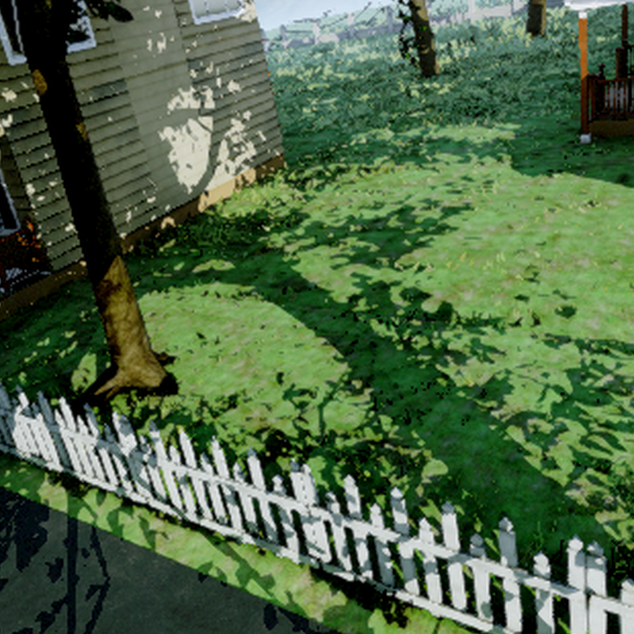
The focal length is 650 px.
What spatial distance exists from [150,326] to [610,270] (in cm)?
672

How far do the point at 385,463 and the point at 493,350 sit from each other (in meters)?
2.20

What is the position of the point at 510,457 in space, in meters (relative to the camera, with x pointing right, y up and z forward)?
(1.77, -1.25, 6.28)

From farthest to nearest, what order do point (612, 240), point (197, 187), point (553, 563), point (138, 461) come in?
point (197, 187) > point (612, 240) > point (138, 461) > point (553, 563)

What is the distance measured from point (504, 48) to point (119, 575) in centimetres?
3021

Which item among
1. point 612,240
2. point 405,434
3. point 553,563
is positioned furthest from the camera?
point 612,240

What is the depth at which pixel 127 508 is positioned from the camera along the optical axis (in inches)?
262

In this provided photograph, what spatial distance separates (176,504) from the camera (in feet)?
20.6

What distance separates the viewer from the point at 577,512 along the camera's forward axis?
5604mm

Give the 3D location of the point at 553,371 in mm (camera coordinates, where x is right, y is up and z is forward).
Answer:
(2548, -542, 7296)

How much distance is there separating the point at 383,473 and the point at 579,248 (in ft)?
18.0

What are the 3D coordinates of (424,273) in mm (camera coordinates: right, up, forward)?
(1640, 731, 10138)

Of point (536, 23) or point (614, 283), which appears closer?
point (614, 283)

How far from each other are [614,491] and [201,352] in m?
5.35

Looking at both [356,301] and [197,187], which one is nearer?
[356,301]

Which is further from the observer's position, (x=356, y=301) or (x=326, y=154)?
(x=326, y=154)

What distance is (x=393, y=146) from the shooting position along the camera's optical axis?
58.2 feet

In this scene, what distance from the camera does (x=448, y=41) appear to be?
1396 inches

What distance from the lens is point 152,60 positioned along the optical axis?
13432mm

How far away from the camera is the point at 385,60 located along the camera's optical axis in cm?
3324

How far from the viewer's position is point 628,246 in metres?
9.73

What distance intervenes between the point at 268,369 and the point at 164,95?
27.1 ft

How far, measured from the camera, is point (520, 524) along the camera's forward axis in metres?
5.61
